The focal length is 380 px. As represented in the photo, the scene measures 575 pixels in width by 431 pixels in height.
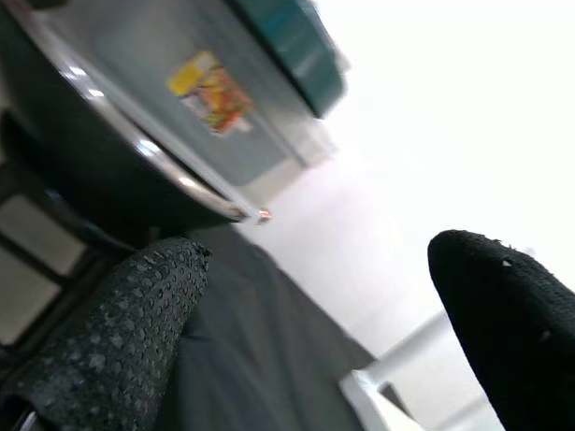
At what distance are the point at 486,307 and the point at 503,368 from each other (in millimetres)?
12

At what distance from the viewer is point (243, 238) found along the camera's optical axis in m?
0.757

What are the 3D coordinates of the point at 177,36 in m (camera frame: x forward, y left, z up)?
(0.377, 0.110, 0.178)

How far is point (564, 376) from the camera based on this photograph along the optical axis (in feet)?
0.188

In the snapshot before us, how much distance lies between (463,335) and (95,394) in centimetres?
7.4

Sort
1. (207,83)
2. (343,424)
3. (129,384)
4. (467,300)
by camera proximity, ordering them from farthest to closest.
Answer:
(343,424) → (207,83) → (467,300) → (129,384)

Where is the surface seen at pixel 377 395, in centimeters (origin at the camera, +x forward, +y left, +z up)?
(64.6, -15.3, -30.8)

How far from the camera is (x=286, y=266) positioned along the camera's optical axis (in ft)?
2.873

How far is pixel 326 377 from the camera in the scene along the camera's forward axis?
59.6 cm

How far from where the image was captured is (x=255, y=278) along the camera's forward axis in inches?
25.08

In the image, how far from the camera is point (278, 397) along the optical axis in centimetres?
38.6

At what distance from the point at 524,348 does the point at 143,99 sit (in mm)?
415

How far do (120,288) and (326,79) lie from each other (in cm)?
39.3

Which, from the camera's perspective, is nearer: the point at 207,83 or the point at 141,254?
the point at 141,254

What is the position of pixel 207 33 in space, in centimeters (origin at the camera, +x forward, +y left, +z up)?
(37.8, 8.0, 18.2)

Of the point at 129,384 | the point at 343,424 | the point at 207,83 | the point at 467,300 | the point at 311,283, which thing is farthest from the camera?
the point at 311,283

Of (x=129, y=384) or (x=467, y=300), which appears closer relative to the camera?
(x=129, y=384)

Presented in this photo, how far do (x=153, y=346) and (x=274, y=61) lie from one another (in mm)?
370

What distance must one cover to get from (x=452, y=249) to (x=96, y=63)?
0.403 meters

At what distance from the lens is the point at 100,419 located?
0.057m

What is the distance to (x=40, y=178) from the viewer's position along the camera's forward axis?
1.218 ft

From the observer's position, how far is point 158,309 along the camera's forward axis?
72 mm
